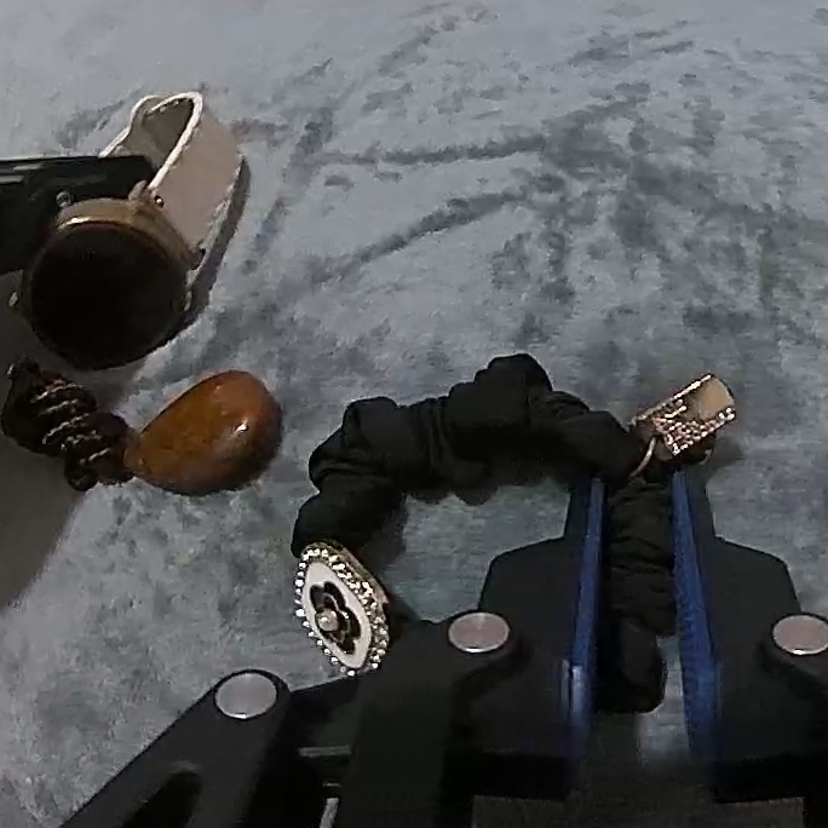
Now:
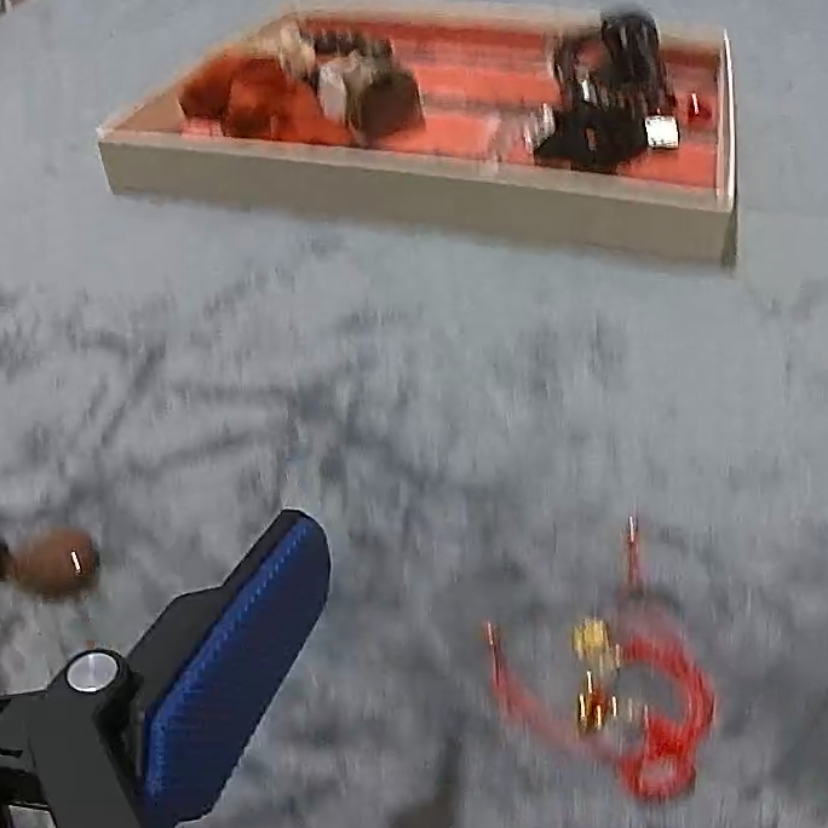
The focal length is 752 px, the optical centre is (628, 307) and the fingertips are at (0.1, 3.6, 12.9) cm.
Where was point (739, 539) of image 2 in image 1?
out of view
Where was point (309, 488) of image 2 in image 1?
[607, 258]
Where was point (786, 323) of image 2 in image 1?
out of view
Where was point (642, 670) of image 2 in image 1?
out of view
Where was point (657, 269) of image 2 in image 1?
out of view
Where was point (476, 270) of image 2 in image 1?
out of view
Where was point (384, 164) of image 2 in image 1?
out of view
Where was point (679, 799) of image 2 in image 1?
out of view
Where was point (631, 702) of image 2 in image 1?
out of view
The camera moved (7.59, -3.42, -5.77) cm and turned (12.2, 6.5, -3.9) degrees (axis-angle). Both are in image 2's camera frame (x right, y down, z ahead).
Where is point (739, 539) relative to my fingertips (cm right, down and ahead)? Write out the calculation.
Match in image 1: out of view, so can't triangulate
Depth ~ 22.0 cm
Right of the camera ~ 3.4 cm
Down from the camera ~ 7.1 cm
Offset = (right, down, depth) - fingertips = (3.4, 7.1, 22.0) - (0.1, 3.6, 12.9) = (3.3, 3.5, 9.1) cm
Between the fingers? no
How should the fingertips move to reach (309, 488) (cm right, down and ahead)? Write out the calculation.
Match in image 1: (607, 258)
Lens distortion: too large to triangulate
Depth ~ 21.3 cm
Right of the camera ~ -9.9 cm
Down from the camera ~ 5.6 cm
Offset = (right, down, depth) - fingertips = (-9.9, 5.6, 21.3) - (0.1, 3.6, 12.9) = (-10.0, 2.0, 8.4) cm
Between the fingers? no
